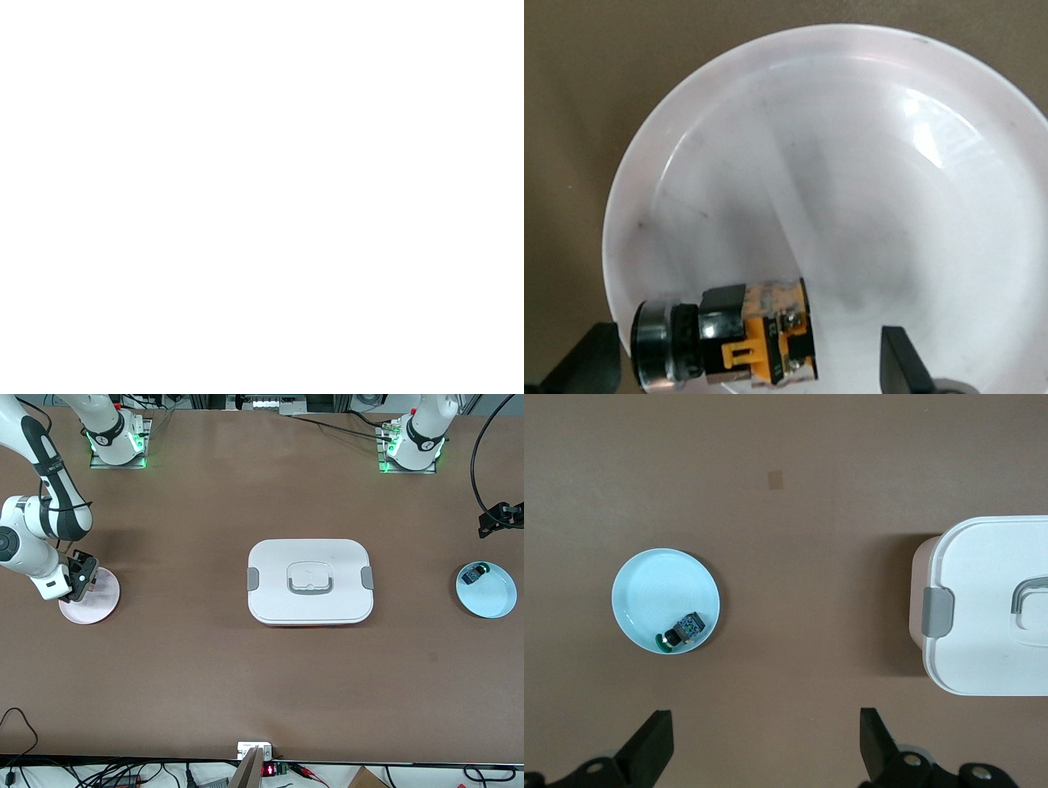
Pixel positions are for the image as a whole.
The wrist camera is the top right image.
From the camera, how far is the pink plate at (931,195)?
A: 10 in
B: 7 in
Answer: B
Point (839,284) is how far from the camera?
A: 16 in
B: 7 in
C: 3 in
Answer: B
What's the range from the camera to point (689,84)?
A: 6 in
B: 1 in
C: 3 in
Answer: A
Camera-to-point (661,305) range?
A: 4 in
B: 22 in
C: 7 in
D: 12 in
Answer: C
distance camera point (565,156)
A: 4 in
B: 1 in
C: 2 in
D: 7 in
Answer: D
